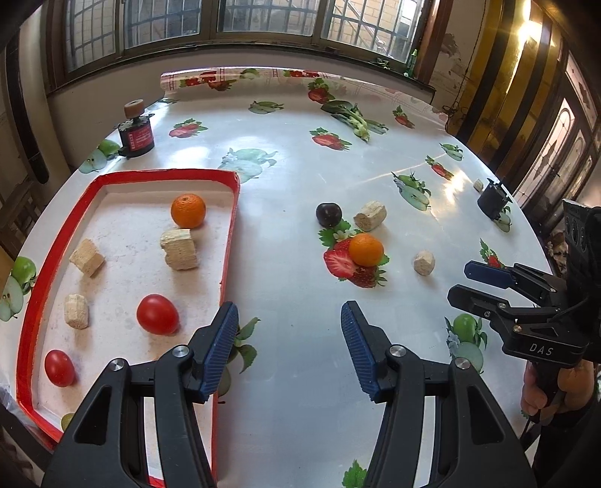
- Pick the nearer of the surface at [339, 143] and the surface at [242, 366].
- the surface at [242, 366]
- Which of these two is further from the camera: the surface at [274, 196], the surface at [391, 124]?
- the surface at [391, 124]
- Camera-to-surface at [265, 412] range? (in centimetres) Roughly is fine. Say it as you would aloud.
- fourteen centimetres
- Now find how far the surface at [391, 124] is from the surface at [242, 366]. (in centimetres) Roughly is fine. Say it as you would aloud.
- sixty-six centimetres
